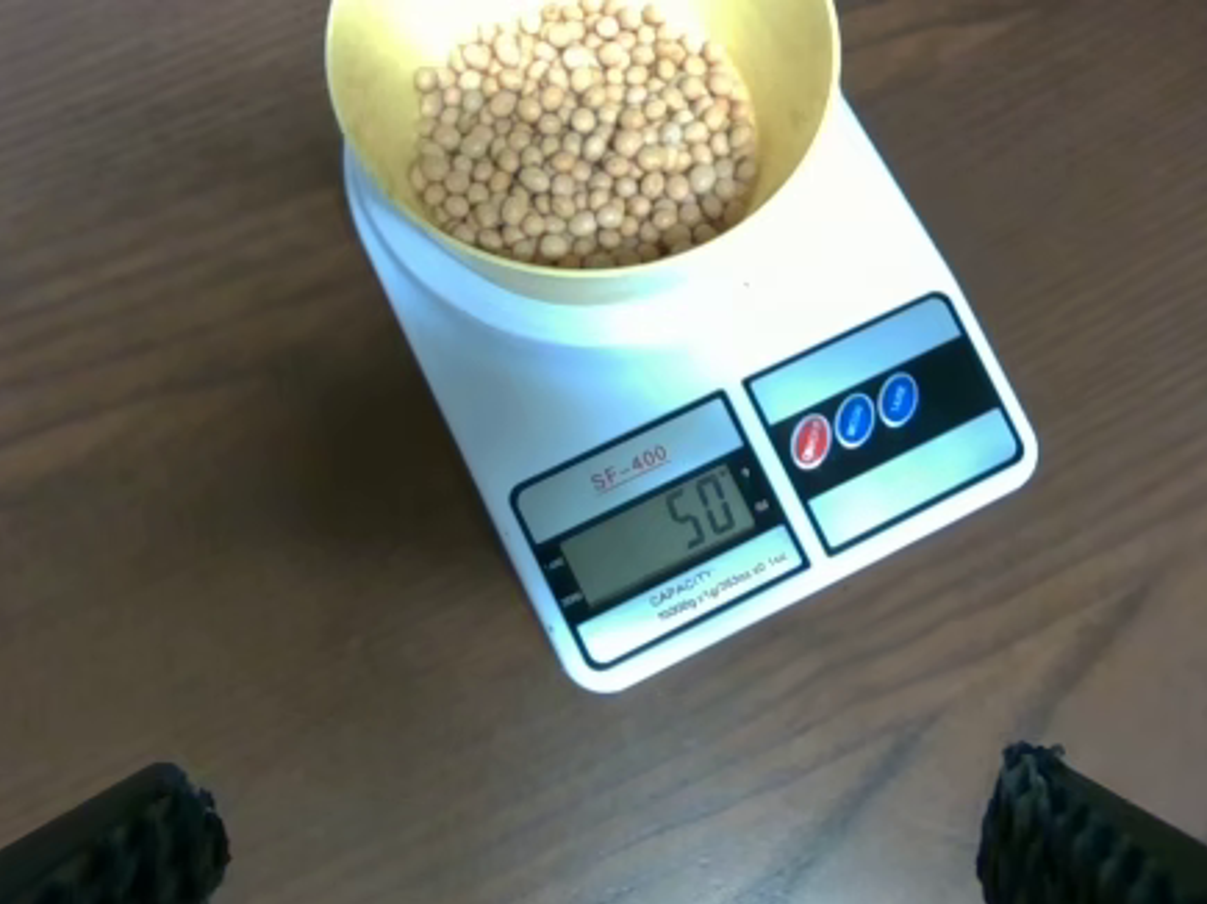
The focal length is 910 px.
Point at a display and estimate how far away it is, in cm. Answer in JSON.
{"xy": [689, 517], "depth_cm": 24.9}
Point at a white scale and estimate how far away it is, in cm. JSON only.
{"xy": [720, 456], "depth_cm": 25.2}
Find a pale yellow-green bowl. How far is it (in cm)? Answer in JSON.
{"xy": [781, 65], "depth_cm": 22.9}
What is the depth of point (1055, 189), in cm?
29.8
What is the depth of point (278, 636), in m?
0.256
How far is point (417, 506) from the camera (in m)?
0.266
